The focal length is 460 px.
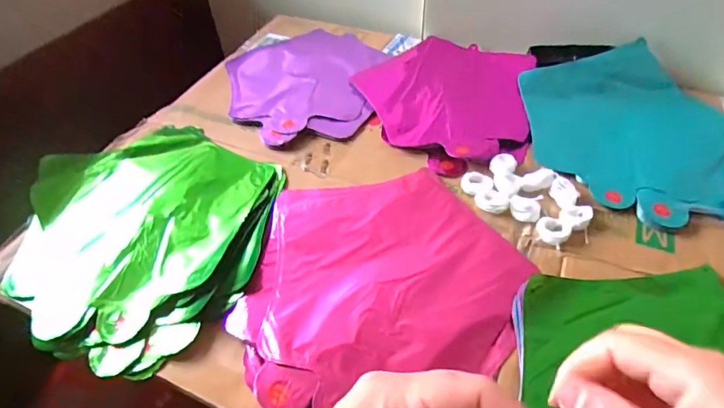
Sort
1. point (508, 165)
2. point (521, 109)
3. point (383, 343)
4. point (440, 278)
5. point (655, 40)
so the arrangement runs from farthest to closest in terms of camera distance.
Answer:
point (655, 40)
point (521, 109)
point (508, 165)
point (440, 278)
point (383, 343)

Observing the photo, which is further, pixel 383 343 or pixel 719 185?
pixel 719 185

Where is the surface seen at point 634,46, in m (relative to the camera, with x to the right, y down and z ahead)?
(0.355, -0.205, 0.595)

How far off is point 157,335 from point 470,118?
0.414 m

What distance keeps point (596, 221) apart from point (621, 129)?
143 millimetres

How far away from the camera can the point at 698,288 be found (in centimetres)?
38.7

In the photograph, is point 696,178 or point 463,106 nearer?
point 696,178

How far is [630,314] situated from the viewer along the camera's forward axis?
37.2 centimetres

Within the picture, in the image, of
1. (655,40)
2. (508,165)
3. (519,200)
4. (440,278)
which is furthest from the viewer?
(655,40)

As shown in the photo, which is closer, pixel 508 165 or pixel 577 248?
pixel 577 248

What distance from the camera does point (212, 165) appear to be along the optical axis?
1.714ft

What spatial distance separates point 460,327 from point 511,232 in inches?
4.74

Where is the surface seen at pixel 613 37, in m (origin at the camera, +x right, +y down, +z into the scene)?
(0.392, -0.259, 0.712)

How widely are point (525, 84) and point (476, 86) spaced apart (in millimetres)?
61

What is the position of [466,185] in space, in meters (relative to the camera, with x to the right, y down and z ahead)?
(0.110, -0.020, 0.482)

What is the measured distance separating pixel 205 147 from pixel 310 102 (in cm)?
14.7

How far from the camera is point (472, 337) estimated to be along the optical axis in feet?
1.217

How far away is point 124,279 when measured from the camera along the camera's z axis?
420mm

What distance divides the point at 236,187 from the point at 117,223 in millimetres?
124

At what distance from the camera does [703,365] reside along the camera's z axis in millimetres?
187

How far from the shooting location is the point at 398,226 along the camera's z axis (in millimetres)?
447

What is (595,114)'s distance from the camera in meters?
0.540

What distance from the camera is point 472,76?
61.1 cm
